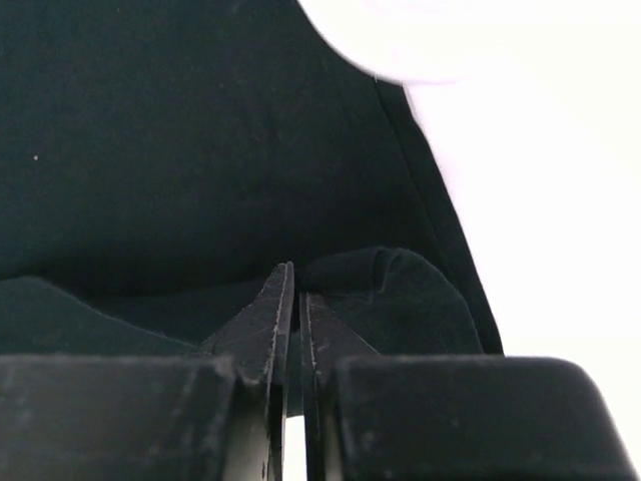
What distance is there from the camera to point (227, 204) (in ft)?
0.799

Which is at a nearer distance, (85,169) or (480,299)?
(480,299)

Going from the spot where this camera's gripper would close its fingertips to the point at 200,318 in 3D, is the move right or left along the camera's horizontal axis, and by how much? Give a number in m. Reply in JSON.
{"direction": "left", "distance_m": 0.062}

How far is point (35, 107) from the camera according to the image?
0.941 feet

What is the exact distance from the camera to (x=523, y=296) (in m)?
0.198

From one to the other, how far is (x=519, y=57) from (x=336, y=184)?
0.318ft

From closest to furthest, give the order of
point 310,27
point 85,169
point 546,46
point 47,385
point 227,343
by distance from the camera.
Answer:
point 47,385, point 227,343, point 546,46, point 310,27, point 85,169

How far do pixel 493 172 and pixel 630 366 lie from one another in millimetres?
101

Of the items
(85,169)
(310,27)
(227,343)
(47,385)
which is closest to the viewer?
(47,385)

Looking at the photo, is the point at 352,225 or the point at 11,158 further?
the point at 11,158

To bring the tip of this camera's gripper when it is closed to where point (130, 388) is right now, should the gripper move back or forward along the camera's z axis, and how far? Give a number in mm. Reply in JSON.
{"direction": "back", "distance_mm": 117}

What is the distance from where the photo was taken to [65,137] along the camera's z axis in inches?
11.04

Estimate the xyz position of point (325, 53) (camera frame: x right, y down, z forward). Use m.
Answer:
(0.002, -0.091, 0.211)

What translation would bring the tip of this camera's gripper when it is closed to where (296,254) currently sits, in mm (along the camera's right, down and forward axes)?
(-5, -10, 84)

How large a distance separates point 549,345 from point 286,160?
0.153 metres

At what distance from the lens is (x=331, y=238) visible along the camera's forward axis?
225 millimetres

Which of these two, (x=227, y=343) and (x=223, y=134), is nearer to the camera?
(x=227, y=343)

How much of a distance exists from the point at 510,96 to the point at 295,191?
0.108 m

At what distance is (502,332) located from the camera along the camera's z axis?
0.203 meters

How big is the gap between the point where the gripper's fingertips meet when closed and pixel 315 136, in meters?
0.099

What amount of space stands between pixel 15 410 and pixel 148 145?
0.250 metres

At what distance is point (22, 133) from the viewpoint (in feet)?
0.968

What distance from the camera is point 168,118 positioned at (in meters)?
0.249

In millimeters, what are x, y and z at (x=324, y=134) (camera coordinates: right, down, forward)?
(2, -53, 217)

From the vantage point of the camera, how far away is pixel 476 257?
0.662ft

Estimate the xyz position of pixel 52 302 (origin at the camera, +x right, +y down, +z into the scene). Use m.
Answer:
(-0.185, 0.043, 0.291)

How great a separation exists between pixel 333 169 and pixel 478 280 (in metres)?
0.087
